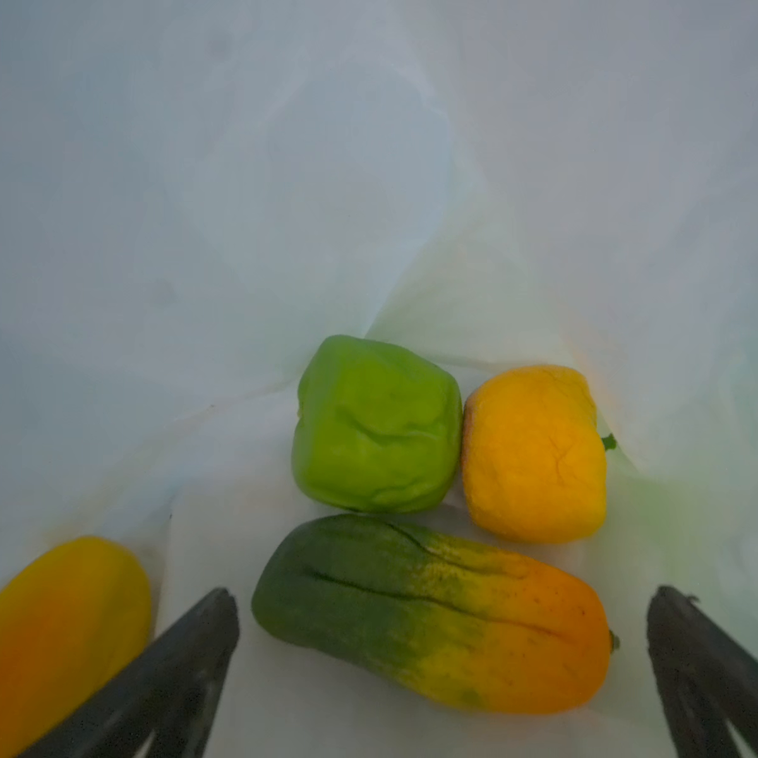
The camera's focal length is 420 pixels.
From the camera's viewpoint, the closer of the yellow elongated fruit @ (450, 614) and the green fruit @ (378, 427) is the yellow elongated fruit.
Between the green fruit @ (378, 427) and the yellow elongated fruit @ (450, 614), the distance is 6.4 centimetres.
